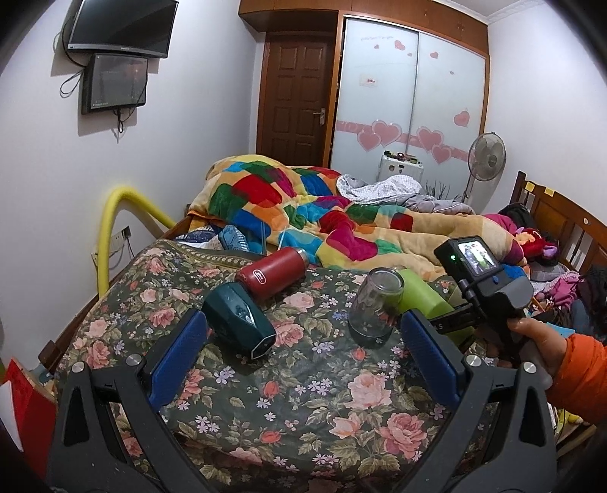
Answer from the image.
(1) Between the dark teal cup at (239, 322) and the red bottle at (273, 273), which is nearer the lens?
(A) the dark teal cup
(B) the red bottle
Solution: (A) the dark teal cup
(2) Of the green cup at (421, 296) and the floral cloth at (304, 387), which is a longer way from the camera?
(A) the green cup
(B) the floral cloth
Solution: (A) the green cup
(3) Which of these two is further from the camera: the spot at (157, 180), the colourful quilt at (323, 212)?
(A) the colourful quilt at (323, 212)
(B) the spot at (157, 180)
Solution: (B) the spot at (157, 180)
